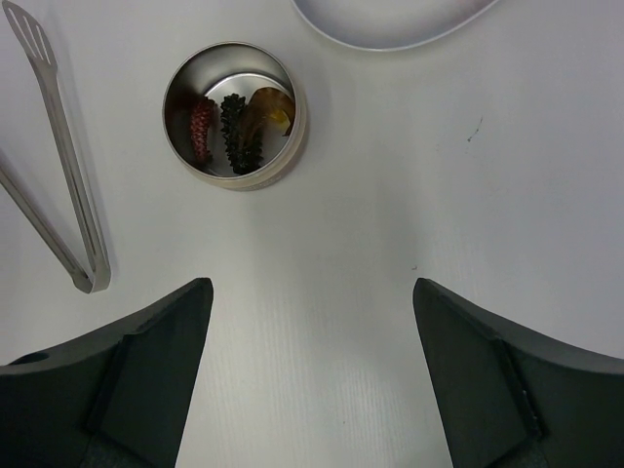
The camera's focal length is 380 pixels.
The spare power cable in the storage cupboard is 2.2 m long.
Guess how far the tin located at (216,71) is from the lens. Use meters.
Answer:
0.34 m
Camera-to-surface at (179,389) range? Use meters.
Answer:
0.12 m
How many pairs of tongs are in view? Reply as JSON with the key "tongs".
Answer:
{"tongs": 1}
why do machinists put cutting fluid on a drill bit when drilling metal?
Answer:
It cools and lubricates the bit so it cuts better and lasts longer.
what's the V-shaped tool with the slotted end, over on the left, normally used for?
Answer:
It's normally used for gripping and picking up food.
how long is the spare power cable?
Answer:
2.2 m
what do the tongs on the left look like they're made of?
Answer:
They look like they're made of metal.
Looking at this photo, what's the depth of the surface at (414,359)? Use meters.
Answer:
0.33 m
